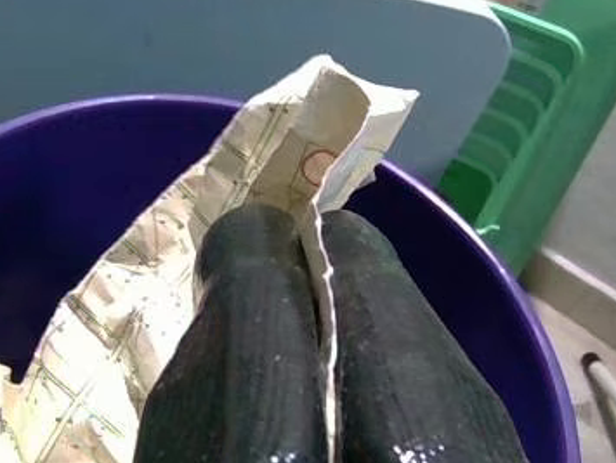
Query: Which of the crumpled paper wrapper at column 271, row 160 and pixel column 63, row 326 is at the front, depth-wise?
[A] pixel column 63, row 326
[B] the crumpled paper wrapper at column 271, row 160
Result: [B]
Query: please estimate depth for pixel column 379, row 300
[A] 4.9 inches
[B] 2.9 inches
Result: [B]
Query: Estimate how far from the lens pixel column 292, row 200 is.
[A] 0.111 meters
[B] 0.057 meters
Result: [A]
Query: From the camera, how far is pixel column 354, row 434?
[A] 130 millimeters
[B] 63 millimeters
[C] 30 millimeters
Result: [B]
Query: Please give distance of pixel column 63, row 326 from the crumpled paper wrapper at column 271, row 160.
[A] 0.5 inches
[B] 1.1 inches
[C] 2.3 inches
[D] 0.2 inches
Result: [C]
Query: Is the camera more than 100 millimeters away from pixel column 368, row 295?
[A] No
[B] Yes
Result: [A]
